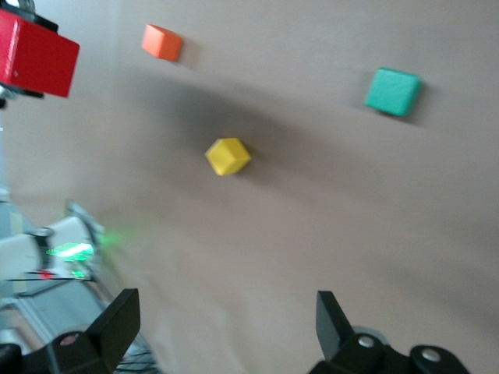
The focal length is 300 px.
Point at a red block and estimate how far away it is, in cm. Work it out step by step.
Pixel: (36, 54)
Opposite edges: (25, 88), (40, 26)
Size in the image = sqrt((40 - 25)^2 + (88 - 26)^2) = 64 px
Real size ≈ 5.4 cm
Distance from the camera = focal length * real size / size in the image = 300 * 5.4 / 64 = 25.3 cm
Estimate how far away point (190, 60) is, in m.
0.61
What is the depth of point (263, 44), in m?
0.51
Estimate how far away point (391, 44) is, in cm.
40.8
